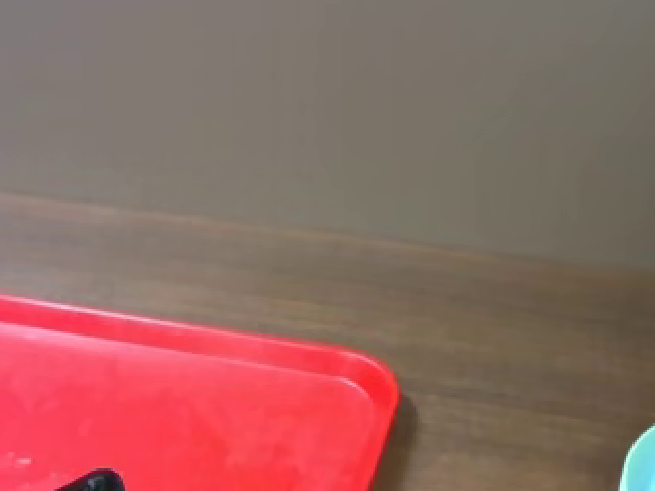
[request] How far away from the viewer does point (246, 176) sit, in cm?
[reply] 64.9 centimetres.
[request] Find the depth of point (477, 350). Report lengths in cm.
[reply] 45.9 centimetres.
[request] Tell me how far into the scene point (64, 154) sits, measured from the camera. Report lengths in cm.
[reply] 69.4 centimetres.
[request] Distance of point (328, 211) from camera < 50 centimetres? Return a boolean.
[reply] False
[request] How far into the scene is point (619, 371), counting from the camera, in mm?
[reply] 433 millimetres.
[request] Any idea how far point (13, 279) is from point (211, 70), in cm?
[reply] 23.5 centimetres.
